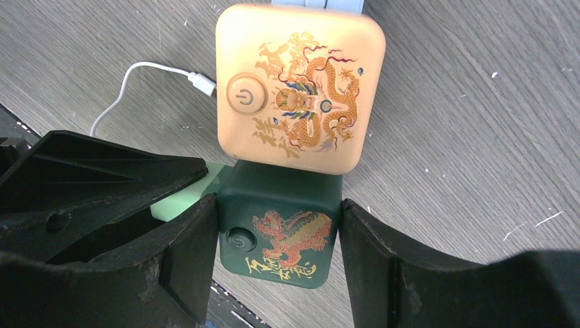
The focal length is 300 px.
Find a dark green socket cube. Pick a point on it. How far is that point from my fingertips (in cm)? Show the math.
Where the fingertips would meet: at (280, 203), depth ≈ 14.9 cm
Dark green socket cube: at (278, 201), depth ≈ 12.7 cm
Ahead = object depth − fingertip depth = 12.7 − 14.9 = -2.2 cm
Right of the fingertips ≈ 0.0 cm
Down from the fingertips ≈ -0.3 cm
Total distance = √(ahead² + right² + down²) = √((-2.2)² + 0.0² + (-0.3)²) = 2.2 cm
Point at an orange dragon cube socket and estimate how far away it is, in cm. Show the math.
Position in the image: (301, 55)
Opposite edges: (217, 74), (372, 99)
Size in the image = √((372 − 217)² + (99 − 74)²) = 157 px
Real size ≈ 5.4 cm
Distance from the camera = focal length × real size / size in the image = 300 × 5.4 / 157 = 10.3 cm
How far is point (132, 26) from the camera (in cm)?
19.1
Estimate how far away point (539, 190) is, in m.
0.185
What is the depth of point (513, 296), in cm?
3.7
